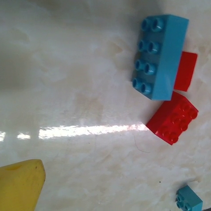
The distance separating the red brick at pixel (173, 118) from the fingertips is 9 centimetres.
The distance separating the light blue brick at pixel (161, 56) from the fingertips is 8 centimetres.
